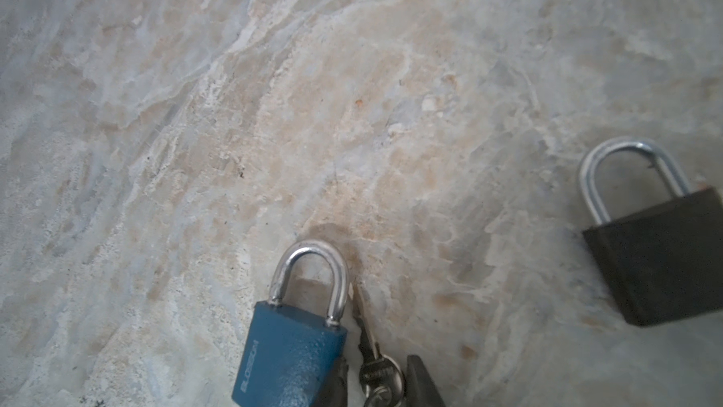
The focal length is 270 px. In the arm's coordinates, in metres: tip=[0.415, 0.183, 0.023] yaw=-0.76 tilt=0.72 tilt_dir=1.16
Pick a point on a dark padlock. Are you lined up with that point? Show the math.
Dark padlock: pixel (675, 256)
Going straight down, the gripper lands at: (371, 371)
Gap right in the image ~ 0.090 m
Gap up in the image ~ 0.036 m
Image right, in the arm's axes = (cos(yaw), sin(yaw)) = (cos(-0.76), sin(-0.76)) = (0.725, -0.689)
Image up, in the arm's axes = (-sin(yaw), cos(yaw)) = (0.689, 0.725)
Move = gap right * image right + gap up * image up = 0.090 * (0.725, -0.689) + 0.036 * (0.689, 0.725) = (0.090, -0.036) m
Goal = tip + move = (0.415, 0.183) + (0.090, -0.036) = (0.505, 0.147) m
Distance to move = sqrt(0.090**2 + (-0.036)**2) = 0.097 m
Lined up (within 0.02 m)? 0.097 >= 0.02, so no
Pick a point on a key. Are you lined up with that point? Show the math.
Key: pixel (381, 372)
Going straight down, the gripper lands at: (371, 371)
Gap right in the image ~ 0.004 m
Gap up in the image ~ -0.001 m
Image right, in the arm's axes = (cos(yaw), sin(yaw)) = (cos(-0.76), sin(-0.76)) = (0.725, -0.689)
Image up, in the arm's axes = (-sin(yaw), cos(yaw)) = (0.689, 0.725)
Move = gap right * image right + gap up * image up = 0.004 * (0.725, -0.689) + (-0.001) * (0.689, 0.725) = (0.002, -0.003) m
Goal = tip + move = (0.415, 0.183) + (0.002, -0.003) = (0.417, 0.180) m
Distance to move = sqrt(0.002**2 + (-0.003)**2) = 0.004 m
Lined up (within 0.02 m)? 0.004 < 0.02, so yes
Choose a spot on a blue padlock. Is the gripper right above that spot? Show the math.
Blue padlock: pixel (288, 368)
Going straight down, the gripper lands at: (371, 371)
Gap right in the image ~ -0.027 m
Gap up in the image ~ 0.002 m
Image right, in the arm's axes = (cos(yaw), sin(yaw)) = (cos(-0.76), sin(-0.76)) = (0.725, -0.689)
Image up, in the arm's axes = (-sin(yaw), cos(yaw)) = (0.689, 0.725)
Move = gap right * image right + gap up * image up = -0.027 * (0.725, -0.689) + 0.002 * (0.689, 0.725) = (-0.018, 0.020) m
Goal = tip + move = (0.415, 0.183) + (-0.018, 0.020) = (0.397, 0.203) m
Distance to move = sqrt((-0.018)**2 + 0.020**2) = 0.027 m
Lined up (within 0.02 m)? 0.027 >= 0.02, so no
